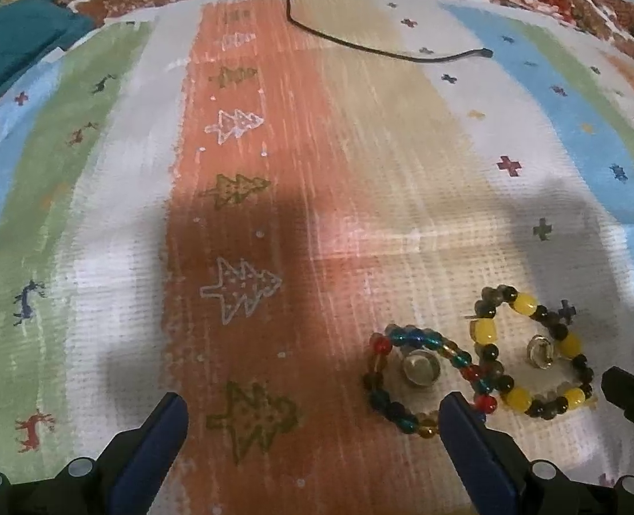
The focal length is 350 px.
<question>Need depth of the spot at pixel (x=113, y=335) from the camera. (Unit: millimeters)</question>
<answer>Around 163 millimeters.</answer>
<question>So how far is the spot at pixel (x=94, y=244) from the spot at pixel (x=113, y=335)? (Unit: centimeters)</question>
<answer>Estimated: 6.4 centimeters.</answer>
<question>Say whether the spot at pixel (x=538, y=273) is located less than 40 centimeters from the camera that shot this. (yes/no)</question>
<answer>Yes</answer>
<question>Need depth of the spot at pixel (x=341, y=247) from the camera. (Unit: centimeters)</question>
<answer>The spot at pixel (x=341, y=247) sits about 19.3 centimeters away.</answer>
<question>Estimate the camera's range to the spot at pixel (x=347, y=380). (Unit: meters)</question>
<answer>That's 0.158 meters.</answer>
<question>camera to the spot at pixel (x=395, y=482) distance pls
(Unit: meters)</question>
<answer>0.134 meters or so.</answer>
